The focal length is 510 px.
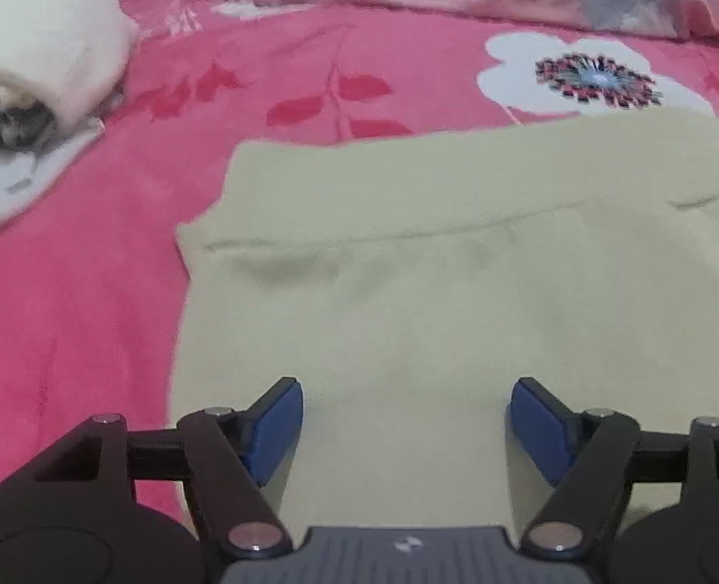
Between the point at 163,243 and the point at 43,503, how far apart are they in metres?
0.211

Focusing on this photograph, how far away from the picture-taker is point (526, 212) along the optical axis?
0.216m

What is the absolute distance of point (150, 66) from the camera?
18.49 inches

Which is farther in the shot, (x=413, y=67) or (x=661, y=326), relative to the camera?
(x=413, y=67)

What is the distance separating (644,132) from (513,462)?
21.3 centimetres

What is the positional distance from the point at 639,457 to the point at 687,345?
0.365ft

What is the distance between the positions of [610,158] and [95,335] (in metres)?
0.273

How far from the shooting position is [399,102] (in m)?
0.384

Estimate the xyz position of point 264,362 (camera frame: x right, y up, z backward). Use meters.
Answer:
(-0.035, -0.025, -0.182)

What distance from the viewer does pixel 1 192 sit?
28.7cm

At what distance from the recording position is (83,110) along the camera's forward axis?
0.351 m

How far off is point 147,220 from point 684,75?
550 mm

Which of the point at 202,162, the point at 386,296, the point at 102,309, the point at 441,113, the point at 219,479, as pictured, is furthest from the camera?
the point at 441,113

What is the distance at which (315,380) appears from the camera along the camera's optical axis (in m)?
0.178

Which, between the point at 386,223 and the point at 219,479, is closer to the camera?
the point at 219,479

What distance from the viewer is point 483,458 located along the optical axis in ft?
0.511

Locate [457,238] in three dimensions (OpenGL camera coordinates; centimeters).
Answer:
(4.0, 2.2, -20.8)

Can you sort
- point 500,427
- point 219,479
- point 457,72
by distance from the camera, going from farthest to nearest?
point 457,72 > point 500,427 > point 219,479

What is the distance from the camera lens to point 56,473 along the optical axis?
0.078m

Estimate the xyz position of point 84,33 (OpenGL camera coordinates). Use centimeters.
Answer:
(-24.8, 22.1, -35.8)

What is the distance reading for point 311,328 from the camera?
190 mm

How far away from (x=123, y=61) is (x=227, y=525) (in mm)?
477

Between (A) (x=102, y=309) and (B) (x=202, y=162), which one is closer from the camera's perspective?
(A) (x=102, y=309)
